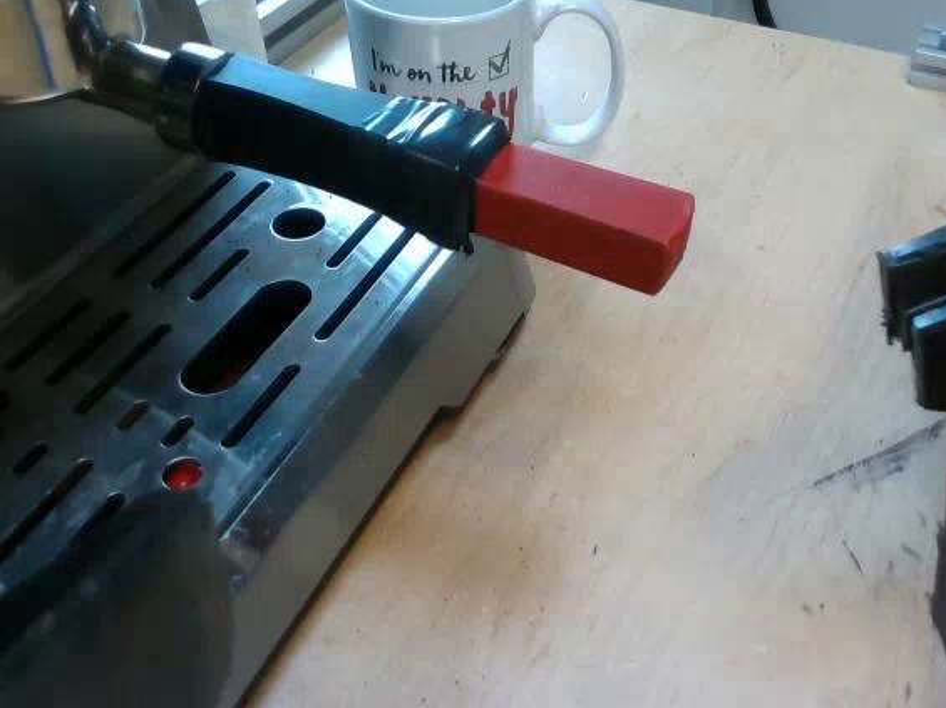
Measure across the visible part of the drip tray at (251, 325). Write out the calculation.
Actual size: about 13.0 cm
Edges: (67, 277), (372, 507)
Apparent size = sqrt((372 - 67)^2 + (507 - 277)^2) = 382 px
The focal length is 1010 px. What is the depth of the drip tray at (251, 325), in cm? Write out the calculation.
Depth = focal length * actual size / apparent size = 1010 * 13.0 / 382 = 34.4 cm
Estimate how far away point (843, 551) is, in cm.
33.7
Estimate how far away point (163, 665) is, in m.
0.103
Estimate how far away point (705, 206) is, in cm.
48.0
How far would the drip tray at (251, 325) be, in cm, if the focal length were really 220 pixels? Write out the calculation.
Depth = focal length * actual size / apparent size = 220 * 13.0 / 382 = 7.5 cm
